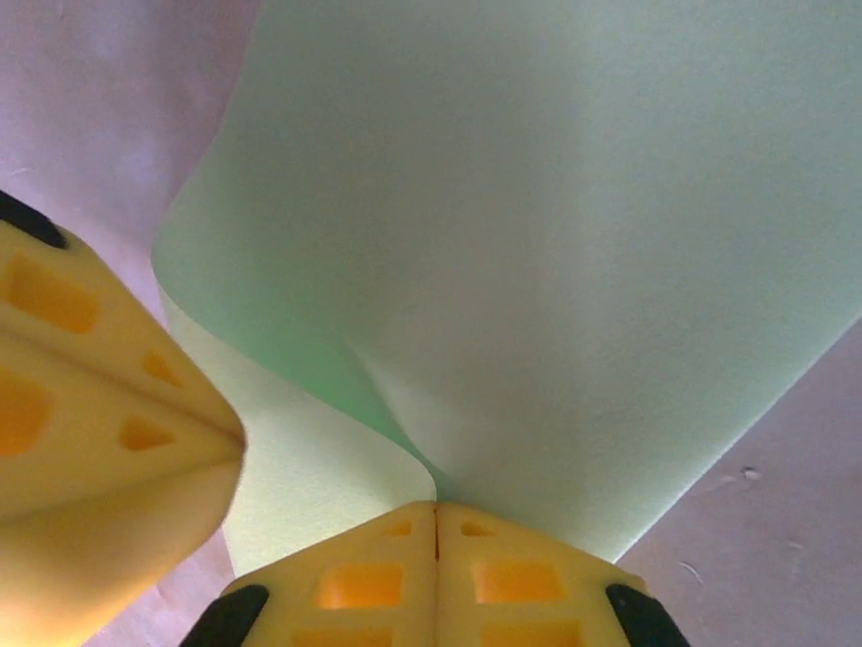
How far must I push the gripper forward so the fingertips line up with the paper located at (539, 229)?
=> 0.6 centimetres.
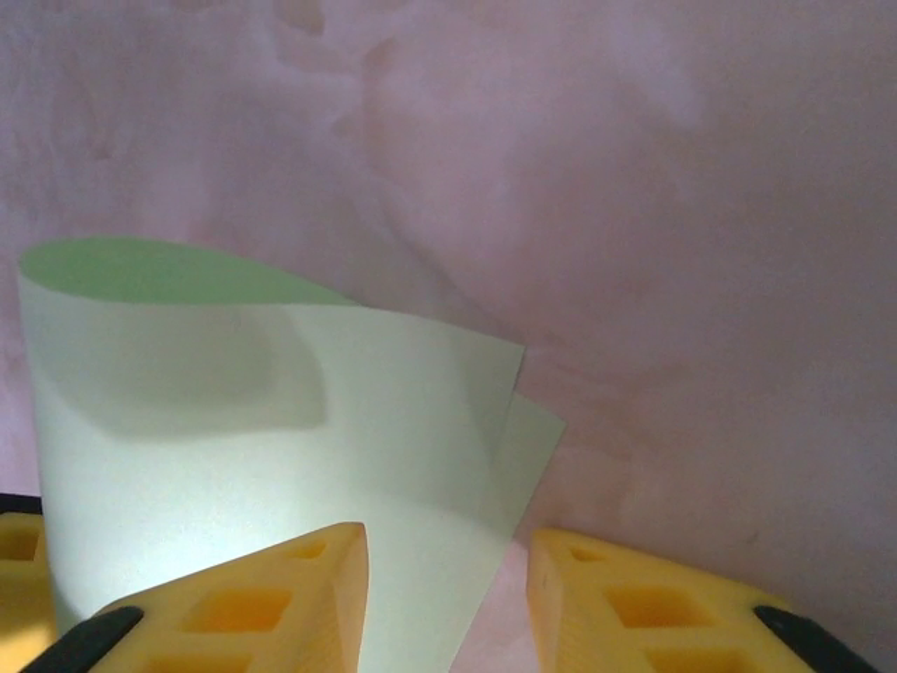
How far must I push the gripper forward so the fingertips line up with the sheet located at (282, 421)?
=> 2.0 centimetres.
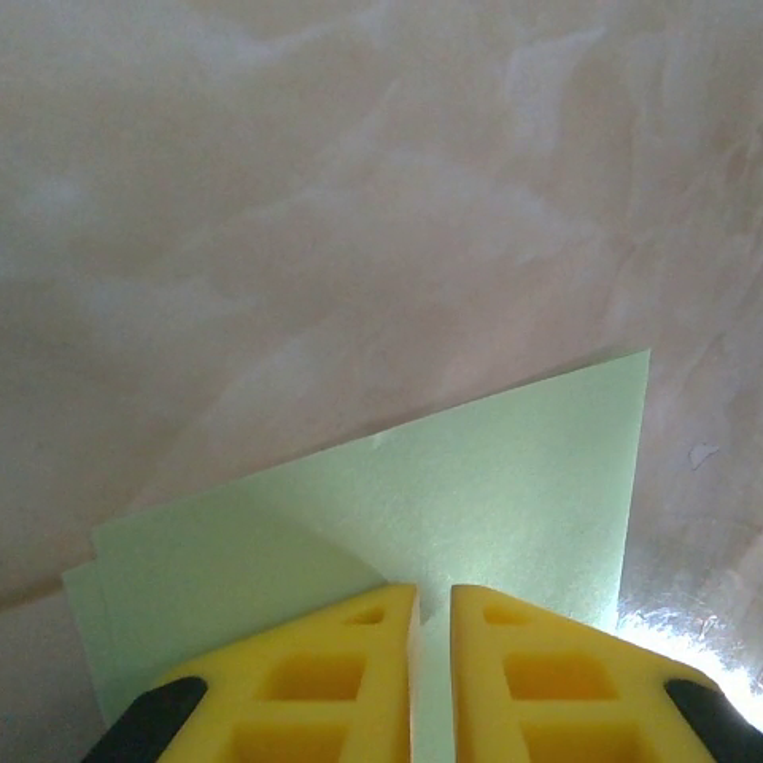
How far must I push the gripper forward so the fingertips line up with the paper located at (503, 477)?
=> 1.6 centimetres.
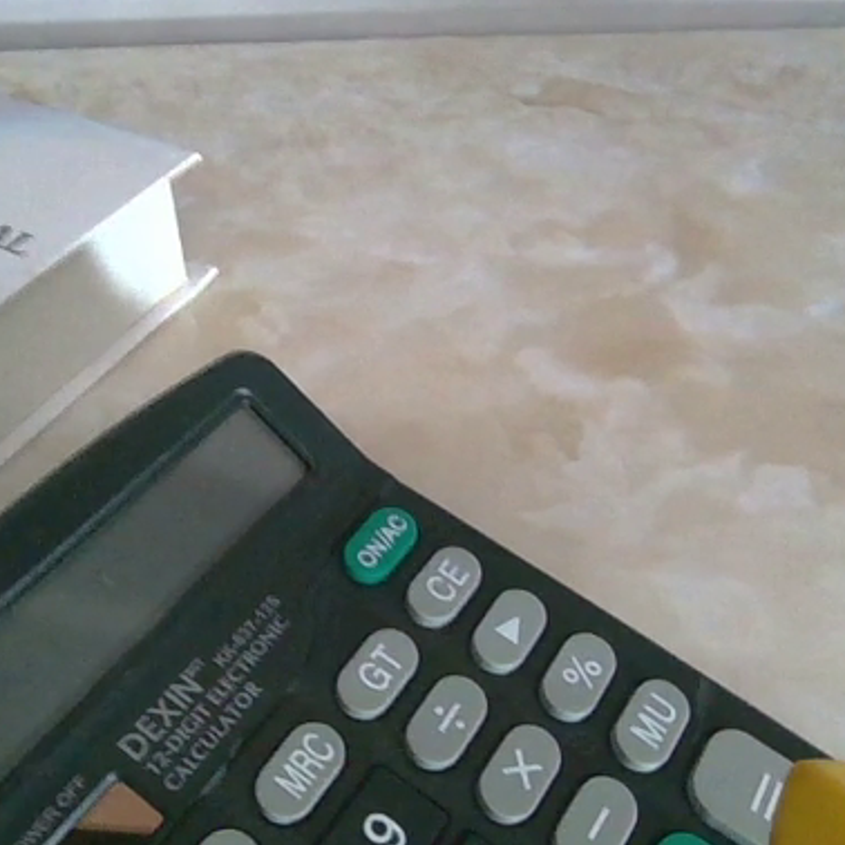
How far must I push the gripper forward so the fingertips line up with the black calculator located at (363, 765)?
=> 3.8 centimetres.
